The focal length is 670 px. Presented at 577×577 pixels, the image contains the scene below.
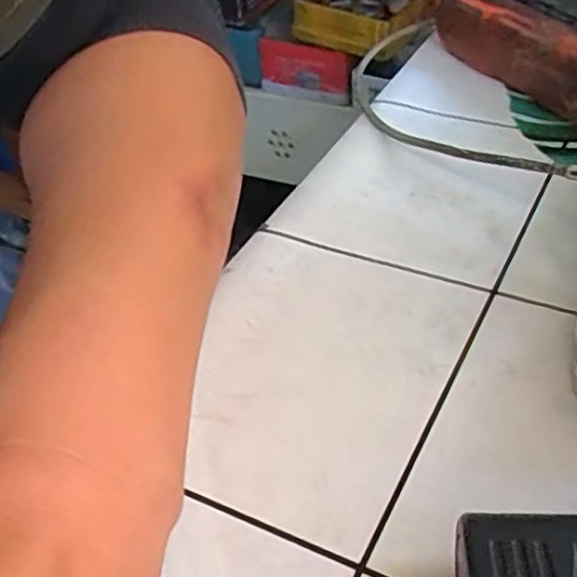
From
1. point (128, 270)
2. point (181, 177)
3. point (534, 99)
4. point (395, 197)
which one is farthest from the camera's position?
point (534, 99)

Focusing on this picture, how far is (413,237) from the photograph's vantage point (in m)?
0.282

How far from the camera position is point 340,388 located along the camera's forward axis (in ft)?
0.743

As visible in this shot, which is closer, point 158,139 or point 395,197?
point 158,139

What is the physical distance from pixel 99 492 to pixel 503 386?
0.139 meters

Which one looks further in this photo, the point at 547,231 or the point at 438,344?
the point at 547,231

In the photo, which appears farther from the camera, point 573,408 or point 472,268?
point 472,268

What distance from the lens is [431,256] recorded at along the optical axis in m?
0.270

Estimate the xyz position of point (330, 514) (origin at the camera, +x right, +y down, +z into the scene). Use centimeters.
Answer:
(1.2, 6.5, 18.8)

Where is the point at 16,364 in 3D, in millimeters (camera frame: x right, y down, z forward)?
(-57, 17, 145)

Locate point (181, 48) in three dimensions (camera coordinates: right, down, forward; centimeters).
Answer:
(-3.3, -7.5, 22.3)

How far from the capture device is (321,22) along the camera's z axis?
634 mm

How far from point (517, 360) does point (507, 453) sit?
0.128ft

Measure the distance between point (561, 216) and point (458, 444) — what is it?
0.121 metres

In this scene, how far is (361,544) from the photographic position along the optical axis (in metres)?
0.180

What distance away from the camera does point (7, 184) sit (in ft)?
3.334

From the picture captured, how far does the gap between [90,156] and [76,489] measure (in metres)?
0.100

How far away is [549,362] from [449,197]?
10.2 cm

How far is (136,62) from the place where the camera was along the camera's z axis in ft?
0.694

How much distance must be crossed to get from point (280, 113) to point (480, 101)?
1.229 ft

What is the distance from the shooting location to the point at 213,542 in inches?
7.27

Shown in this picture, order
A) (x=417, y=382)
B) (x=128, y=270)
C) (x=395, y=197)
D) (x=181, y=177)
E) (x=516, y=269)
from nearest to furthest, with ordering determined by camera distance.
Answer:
(x=128, y=270), (x=181, y=177), (x=417, y=382), (x=516, y=269), (x=395, y=197)

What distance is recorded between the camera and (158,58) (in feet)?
0.710
